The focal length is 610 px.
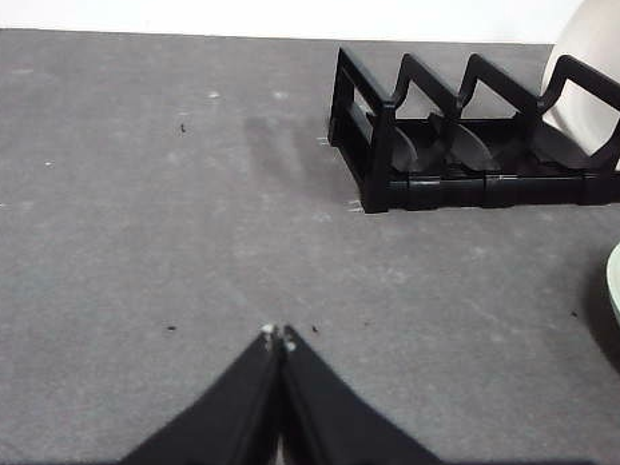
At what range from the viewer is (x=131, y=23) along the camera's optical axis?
72.0 centimetres

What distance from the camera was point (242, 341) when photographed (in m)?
0.301

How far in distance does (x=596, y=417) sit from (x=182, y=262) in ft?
0.734

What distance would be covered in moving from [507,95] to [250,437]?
1.356ft

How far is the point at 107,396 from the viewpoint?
265mm

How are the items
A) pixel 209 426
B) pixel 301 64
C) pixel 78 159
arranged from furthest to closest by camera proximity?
pixel 301 64 > pixel 78 159 > pixel 209 426

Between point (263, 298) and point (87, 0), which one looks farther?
point (87, 0)

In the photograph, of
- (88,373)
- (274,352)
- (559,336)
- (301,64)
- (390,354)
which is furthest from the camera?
(301,64)

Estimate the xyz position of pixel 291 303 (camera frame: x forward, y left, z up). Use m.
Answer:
(0.328, 0.010, -0.039)

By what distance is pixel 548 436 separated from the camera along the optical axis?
0.892ft

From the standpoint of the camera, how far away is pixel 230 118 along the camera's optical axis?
0.532 m

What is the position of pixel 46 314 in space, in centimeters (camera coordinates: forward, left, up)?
(30.3, 13.4, -4.2)

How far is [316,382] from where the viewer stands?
102 millimetres

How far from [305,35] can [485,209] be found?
0.426m

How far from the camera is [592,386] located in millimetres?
298

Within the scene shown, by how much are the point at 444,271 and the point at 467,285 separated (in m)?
0.016

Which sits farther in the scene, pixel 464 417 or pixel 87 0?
pixel 87 0

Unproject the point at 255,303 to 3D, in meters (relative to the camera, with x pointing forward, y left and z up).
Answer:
(0.326, 0.029, -0.039)

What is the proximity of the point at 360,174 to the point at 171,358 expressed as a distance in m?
0.206

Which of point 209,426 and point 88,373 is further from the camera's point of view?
point 88,373

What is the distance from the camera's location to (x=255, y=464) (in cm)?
9.7

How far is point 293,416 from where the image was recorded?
10.0 centimetres

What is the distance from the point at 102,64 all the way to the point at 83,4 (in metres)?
0.131
